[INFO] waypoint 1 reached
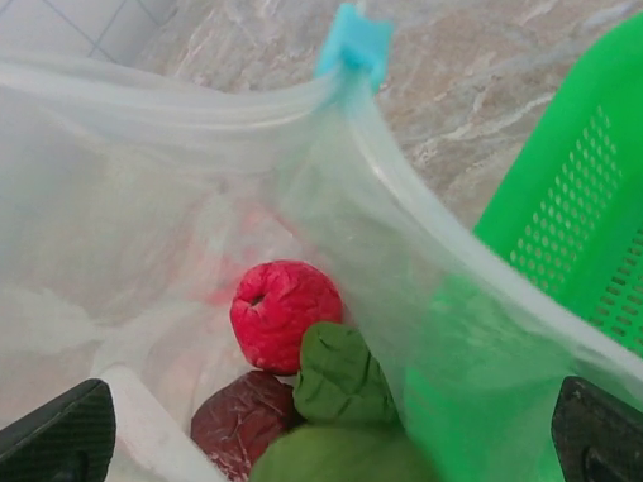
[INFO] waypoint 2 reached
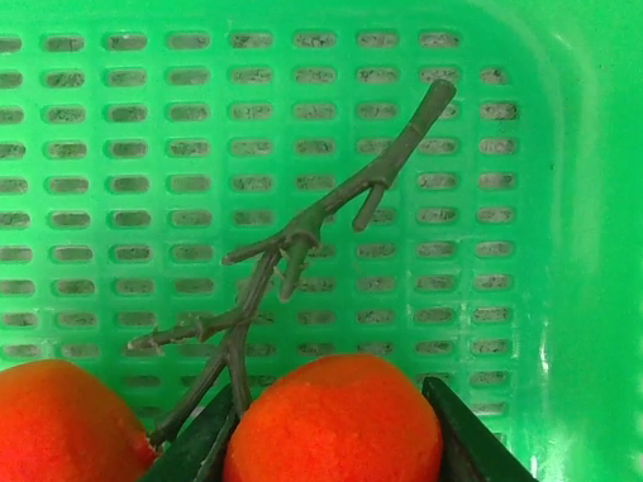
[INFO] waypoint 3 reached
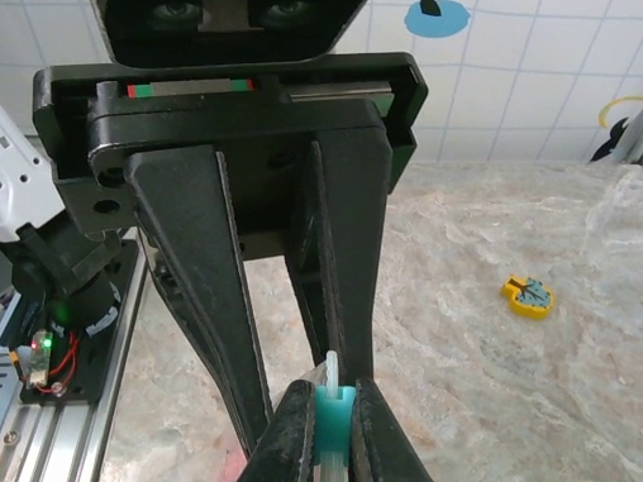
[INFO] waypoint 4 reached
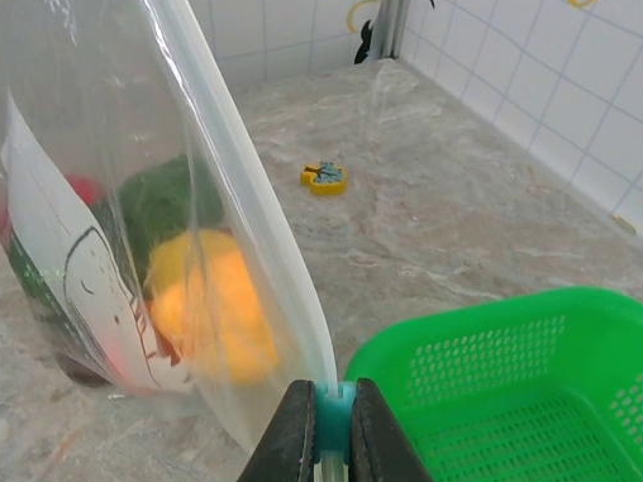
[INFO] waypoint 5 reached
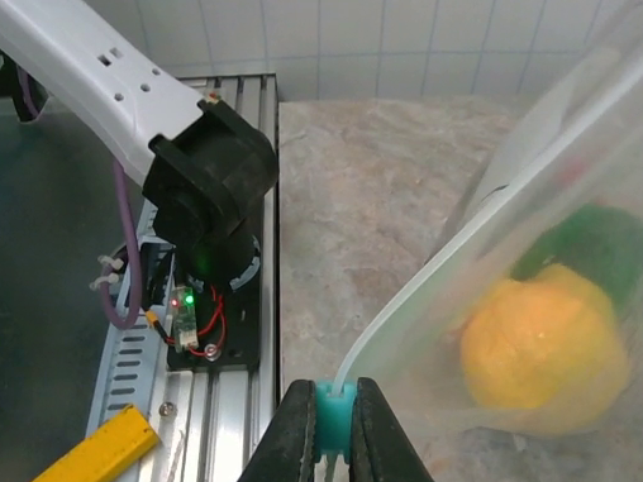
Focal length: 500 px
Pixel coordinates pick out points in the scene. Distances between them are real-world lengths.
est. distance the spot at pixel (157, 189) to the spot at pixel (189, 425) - 166 millimeters
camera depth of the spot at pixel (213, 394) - 365 millimeters
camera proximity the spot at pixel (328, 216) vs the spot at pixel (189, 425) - the spot at pixel (189, 425)
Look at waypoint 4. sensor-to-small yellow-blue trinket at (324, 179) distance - 593 millimeters
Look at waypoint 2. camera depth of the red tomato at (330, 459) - 66 millimeters
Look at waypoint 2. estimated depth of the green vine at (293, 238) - 94 millimeters
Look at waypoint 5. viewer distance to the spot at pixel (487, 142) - 557 millimeters
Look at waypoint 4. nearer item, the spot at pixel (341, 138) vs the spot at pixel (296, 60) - the spot at pixel (341, 138)
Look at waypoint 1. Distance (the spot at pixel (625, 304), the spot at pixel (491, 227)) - 108 millimeters
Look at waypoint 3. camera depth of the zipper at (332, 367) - 100 millimeters
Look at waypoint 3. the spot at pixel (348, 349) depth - 115 millimeters
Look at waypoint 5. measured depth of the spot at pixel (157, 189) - 334 millimeters
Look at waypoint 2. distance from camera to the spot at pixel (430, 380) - 89 millimeters
